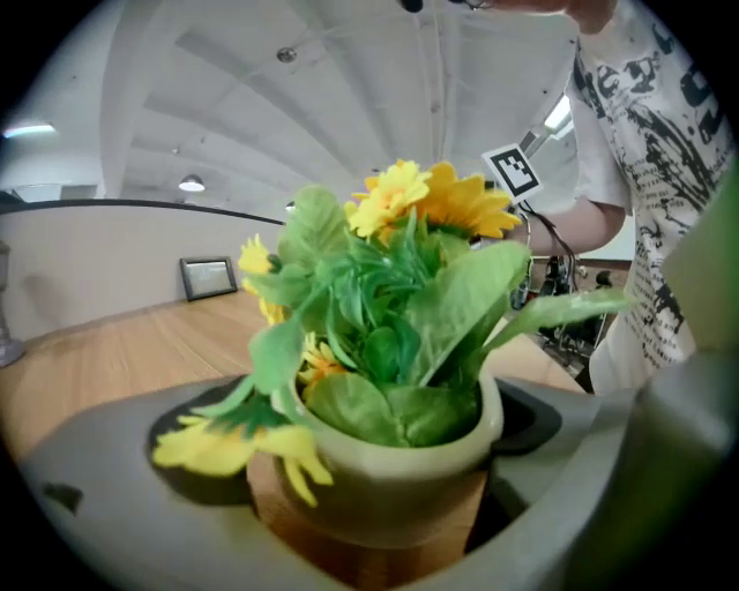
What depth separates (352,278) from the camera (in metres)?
0.08

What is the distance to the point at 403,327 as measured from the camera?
77mm

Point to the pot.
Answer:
[393, 486]

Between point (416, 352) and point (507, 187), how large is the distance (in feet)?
0.62

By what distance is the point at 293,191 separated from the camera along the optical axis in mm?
5277

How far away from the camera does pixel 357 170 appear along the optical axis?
15.115ft

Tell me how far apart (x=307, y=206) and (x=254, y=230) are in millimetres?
588

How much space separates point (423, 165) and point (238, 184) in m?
5.69

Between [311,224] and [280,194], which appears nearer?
[311,224]

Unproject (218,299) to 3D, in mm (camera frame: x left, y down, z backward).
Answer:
(394, 17, -369)

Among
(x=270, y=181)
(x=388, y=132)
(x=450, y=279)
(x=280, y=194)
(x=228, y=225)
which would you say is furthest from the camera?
(x=280, y=194)

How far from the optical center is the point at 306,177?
475.9 cm

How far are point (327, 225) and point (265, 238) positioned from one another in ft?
2.04

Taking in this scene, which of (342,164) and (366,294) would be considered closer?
(366,294)

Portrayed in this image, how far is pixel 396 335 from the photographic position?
78 millimetres

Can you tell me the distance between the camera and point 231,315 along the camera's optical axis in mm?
285

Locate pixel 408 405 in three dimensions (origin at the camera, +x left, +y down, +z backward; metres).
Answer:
(-0.016, 0.047, -0.064)

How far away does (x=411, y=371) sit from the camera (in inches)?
2.95
